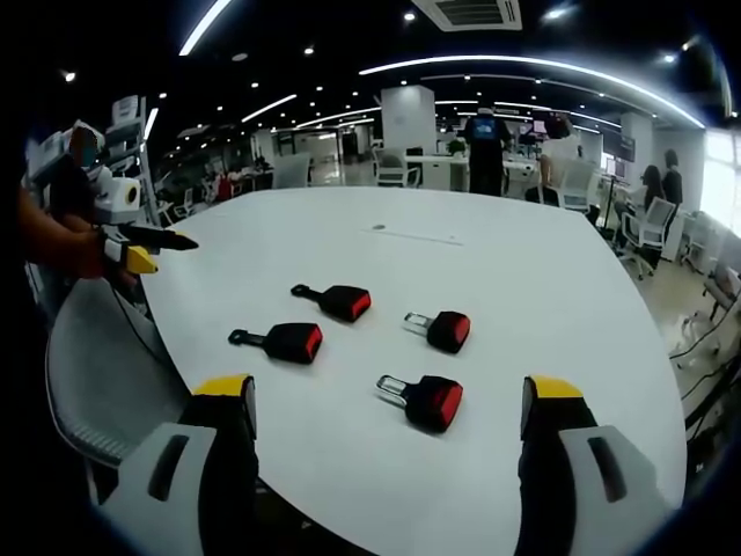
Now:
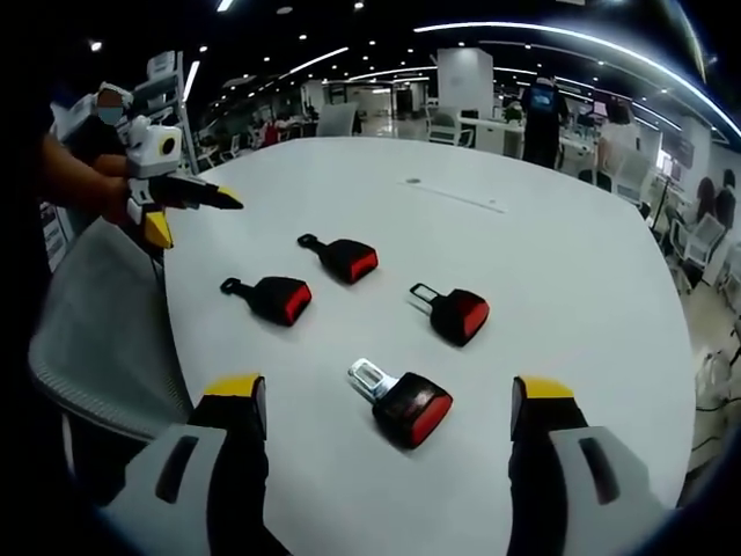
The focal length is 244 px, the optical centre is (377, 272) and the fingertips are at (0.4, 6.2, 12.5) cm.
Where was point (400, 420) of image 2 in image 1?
[430, 408]
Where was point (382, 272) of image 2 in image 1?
[375, 310]
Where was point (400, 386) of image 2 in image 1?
[421, 386]
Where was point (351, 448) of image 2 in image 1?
[390, 444]
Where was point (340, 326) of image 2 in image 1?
[354, 356]
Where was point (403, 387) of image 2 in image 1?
[424, 386]
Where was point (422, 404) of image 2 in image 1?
[443, 395]
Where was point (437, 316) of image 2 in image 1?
[431, 335]
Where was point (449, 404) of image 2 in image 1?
[461, 393]
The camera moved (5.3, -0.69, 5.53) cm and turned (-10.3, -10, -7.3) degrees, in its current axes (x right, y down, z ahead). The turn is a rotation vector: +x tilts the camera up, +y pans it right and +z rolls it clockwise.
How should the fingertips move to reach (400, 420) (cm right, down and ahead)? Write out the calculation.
Same point in image 1: (430, 408)
Lens distortion: large, but it has little effect on this depth
Corrected for the turn = (430, 408) rotated by (10.3, 10, 7.3) degrees = (456, 368)
Parallax in x = 456 - 400 = 56 px
Pixels from centre = 456 - 377 = 79 px
Depth = (focal length * move right - pixels from centre * move ahead) / parallax = (244 * 5.3 - 79 * 5.53) / 56 = (1293.2 - 436.87) / 56 = 856.33 / 56 = 15.3 cm
Right of the camera ~ 1.7 cm
Down from the camera ~ 10.8 cm
Offset = (right, down, depth) - fingertips = (1.7, 10.8, 15.3) - (0.4, 6.2, 12.5) = (1.3, 4.6, 2.8) cm
If I closed now, would that point be between the fingertips? no
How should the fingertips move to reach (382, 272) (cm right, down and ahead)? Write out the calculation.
Same point in image 1: (375, 310)
Lens distortion: small
Corrected for the turn = (375, 310) rotated by (10.3, 10, 7.3) degrees = (416, 268)
Parallax in x = 416 - 382 = 34 px
Pixels from centre = 416 - 377 = 39 px
Depth = (focal length * move right - pixels from centre * move ahead) / parallax = (244 * 5.3 - 39 * 5.53) / 34 = (1293.2 - 215.67) / 34 = 1077.53 / 34 = 31.7 cm
Right of the camera = (x - centre x) * depth / focal length = (382 - 377) * 31.7 / 244 = 0.6 cm
Down from the camera = (y - centre y) * depth / focal length = (272 - 272) * 31.7 / 244 = 0.0 cm
Offset = (right, down, depth) - fingertips = (0.6, 0.0, 31.7) - (0.4, 6.2, 12.5) = (0.2, -6.2, 19.2) cm
If I closed now, would that point be between the fingertips? no
